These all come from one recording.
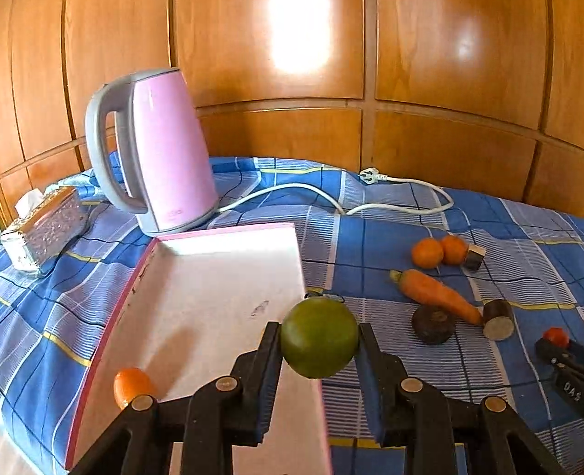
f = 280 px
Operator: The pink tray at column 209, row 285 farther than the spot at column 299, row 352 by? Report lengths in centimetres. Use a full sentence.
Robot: The extra depth of the pink tray at column 209, row 285 over the spot at column 299, row 352 is 19.6 cm.
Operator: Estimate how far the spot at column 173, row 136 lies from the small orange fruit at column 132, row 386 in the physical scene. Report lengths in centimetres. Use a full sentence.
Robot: The estimated distance from the spot at column 173, row 136 to the small orange fruit at column 132, row 386 is 30.1 cm.
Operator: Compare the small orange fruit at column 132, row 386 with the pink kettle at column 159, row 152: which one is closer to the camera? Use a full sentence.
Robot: Weighing the small orange fruit at column 132, row 386 against the pink kettle at column 159, row 152 for camera distance, the nearer is the small orange fruit.
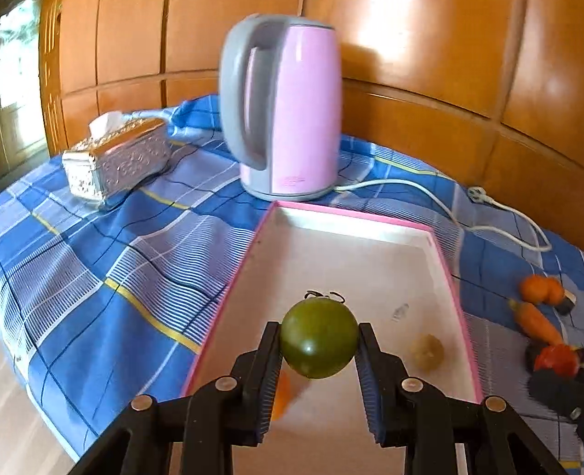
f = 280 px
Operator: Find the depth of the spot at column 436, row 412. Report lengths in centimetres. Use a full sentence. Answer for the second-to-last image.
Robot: The distance between the lens and the spot at column 436, row 412 is 5.8 cm.
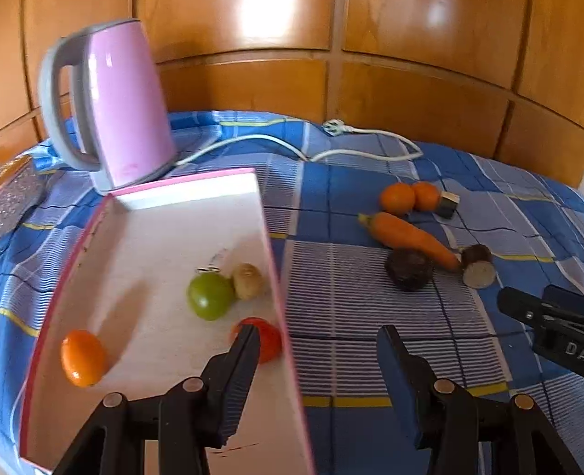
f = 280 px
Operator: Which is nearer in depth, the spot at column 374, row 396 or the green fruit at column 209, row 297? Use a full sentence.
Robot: In the depth comparison of the spot at column 374, row 396 and the green fruit at column 209, row 297, the closer one is the spot at column 374, row 396.
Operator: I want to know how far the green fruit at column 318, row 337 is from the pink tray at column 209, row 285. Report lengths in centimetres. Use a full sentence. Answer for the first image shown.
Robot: Taking depth into account, the green fruit at column 318, row 337 and the pink tray at column 209, row 285 are 22.0 cm apart.
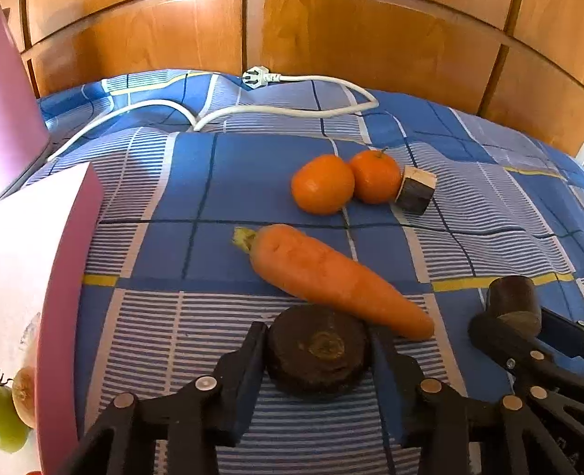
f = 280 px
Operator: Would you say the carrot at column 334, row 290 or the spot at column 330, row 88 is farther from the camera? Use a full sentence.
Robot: Between the carrot at column 334, row 290 and the spot at column 330, row 88, the greater distance from the camera belongs to the spot at column 330, row 88.
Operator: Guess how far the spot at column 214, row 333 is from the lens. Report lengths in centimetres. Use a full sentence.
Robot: The camera's distance to the spot at column 214, row 333 comes out to 12.2 cm.
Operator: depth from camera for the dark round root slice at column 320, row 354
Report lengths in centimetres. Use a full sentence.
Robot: The dark round root slice at column 320, row 354 appears at a camera distance of 9.8 cm.
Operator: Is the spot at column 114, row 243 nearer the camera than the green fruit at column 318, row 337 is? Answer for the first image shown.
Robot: No.
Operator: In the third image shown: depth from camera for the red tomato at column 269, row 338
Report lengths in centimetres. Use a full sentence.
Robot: The depth at the red tomato at column 269, row 338 is 15.6 cm.
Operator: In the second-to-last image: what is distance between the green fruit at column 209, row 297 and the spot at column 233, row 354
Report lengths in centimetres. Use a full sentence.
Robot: The green fruit at column 209, row 297 and the spot at column 233, row 354 are 8.7 cm apart.
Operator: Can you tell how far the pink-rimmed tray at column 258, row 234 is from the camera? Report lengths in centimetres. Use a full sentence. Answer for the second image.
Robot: The depth of the pink-rimmed tray at column 258, row 234 is 27.5 cm.
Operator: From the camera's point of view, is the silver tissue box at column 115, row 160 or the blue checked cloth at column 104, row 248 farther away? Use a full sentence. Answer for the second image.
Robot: Between the silver tissue box at column 115, row 160 and the blue checked cloth at column 104, row 248, the one that lies farther from the camera is the silver tissue box.
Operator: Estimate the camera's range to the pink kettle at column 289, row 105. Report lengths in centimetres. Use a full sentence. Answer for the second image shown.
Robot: The camera sees the pink kettle at column 289, row 105 at a depth of 29.9 cm.
